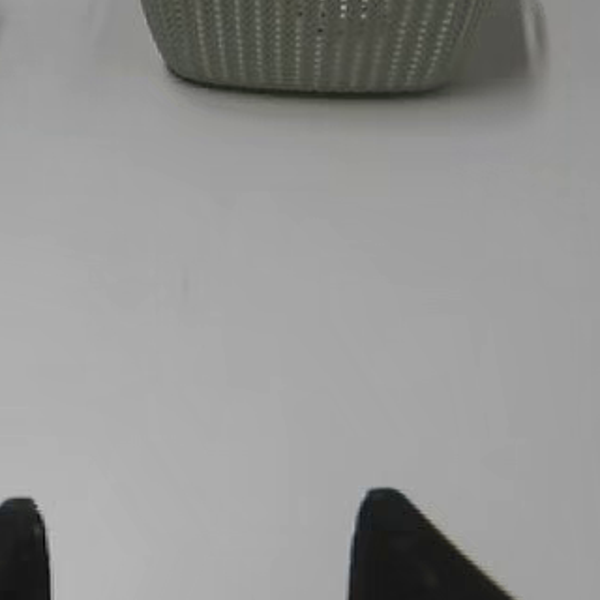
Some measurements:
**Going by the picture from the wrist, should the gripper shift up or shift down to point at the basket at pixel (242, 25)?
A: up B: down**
A

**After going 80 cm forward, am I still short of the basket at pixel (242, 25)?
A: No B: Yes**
A

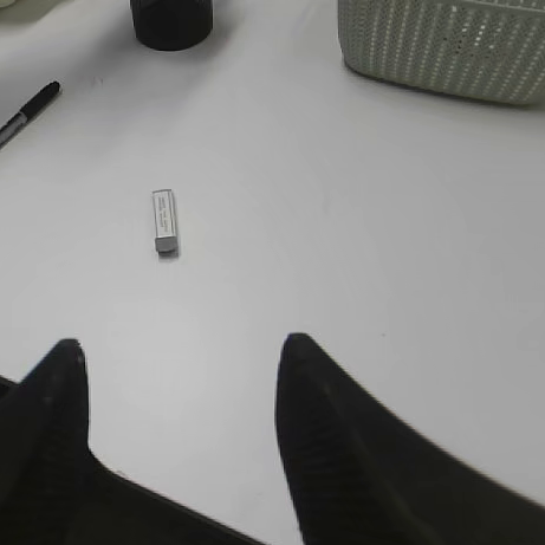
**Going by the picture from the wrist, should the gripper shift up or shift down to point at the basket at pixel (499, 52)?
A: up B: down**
A

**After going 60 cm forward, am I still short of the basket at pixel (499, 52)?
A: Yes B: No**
B

